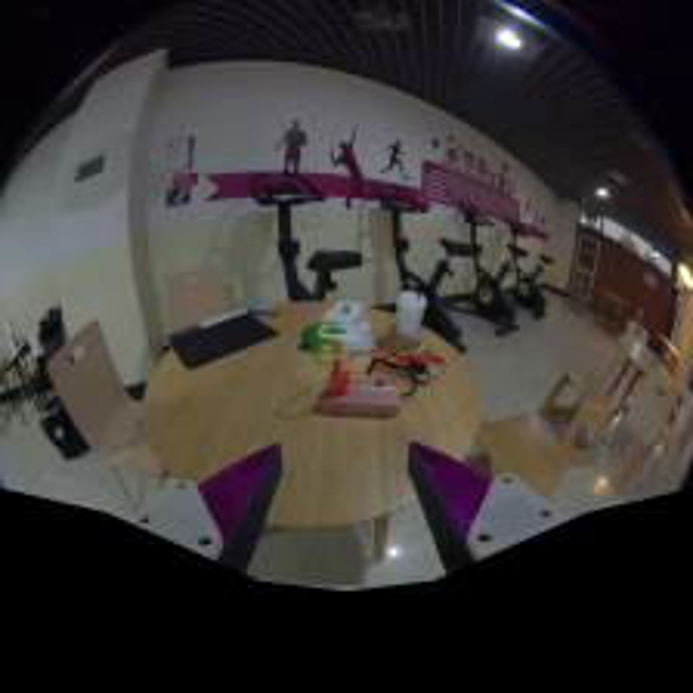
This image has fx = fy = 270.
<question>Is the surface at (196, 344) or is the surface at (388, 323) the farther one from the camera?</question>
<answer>The surface at (388, 323)</answer>
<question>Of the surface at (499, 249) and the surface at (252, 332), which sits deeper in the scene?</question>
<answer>The surface at (499, 249)</answer>
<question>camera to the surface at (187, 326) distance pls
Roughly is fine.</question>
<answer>58 inches</answer>
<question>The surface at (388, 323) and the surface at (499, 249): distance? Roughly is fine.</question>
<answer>161 inches</answer>
